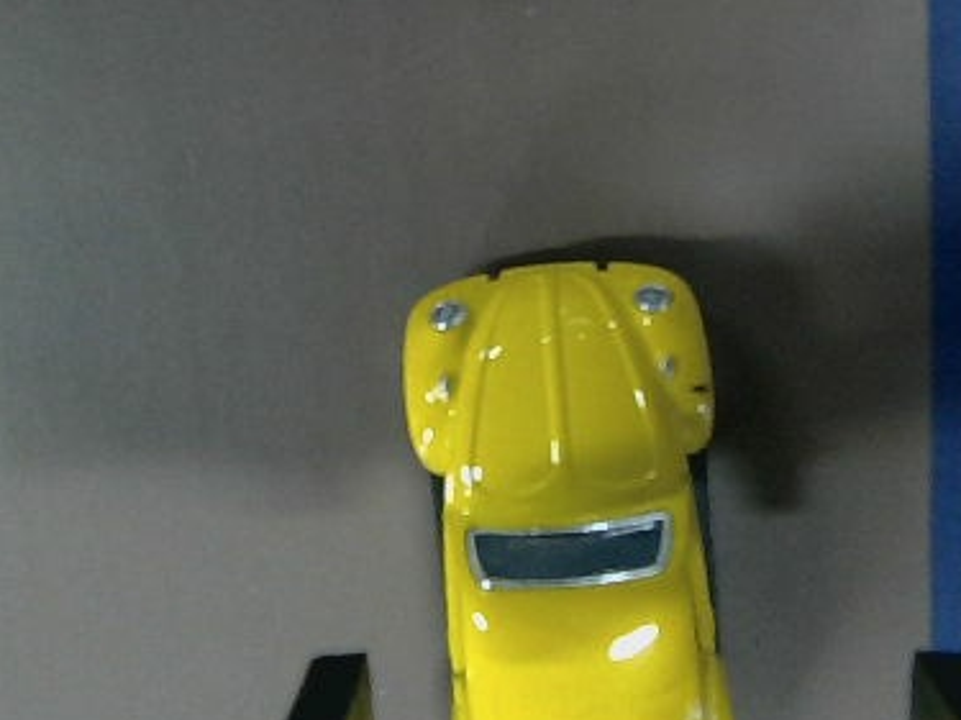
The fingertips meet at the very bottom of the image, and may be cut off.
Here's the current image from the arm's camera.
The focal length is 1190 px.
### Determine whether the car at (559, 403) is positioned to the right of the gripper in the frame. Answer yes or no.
no

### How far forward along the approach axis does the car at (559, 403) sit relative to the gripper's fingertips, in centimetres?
roughly 2.3 cm

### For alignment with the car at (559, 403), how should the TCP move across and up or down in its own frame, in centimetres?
left by 1.2 cm, up by 3.5 cm

